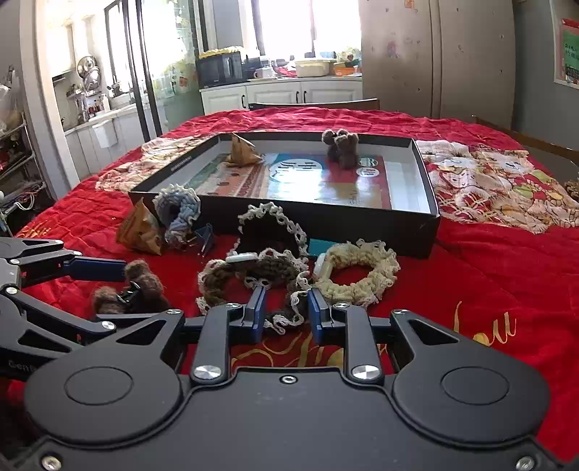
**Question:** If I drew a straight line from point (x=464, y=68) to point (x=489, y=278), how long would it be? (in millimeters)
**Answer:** 1447 mm

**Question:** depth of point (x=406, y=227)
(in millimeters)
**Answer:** 192 mm

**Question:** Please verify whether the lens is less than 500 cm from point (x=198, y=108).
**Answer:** yes

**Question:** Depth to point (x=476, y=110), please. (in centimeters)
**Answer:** 110.6 cm

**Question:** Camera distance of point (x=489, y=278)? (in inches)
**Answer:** 6.7 in

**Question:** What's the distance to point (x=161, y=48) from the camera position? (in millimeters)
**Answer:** 1650 mm

